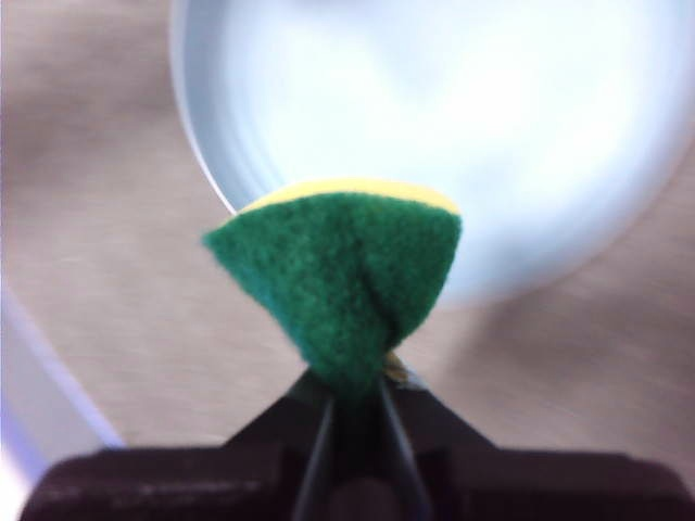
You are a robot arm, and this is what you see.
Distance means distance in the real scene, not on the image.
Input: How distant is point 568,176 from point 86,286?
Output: ~27.7cm
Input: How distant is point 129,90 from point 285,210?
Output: ~25.9cm
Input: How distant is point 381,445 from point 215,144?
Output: ~22.5cm
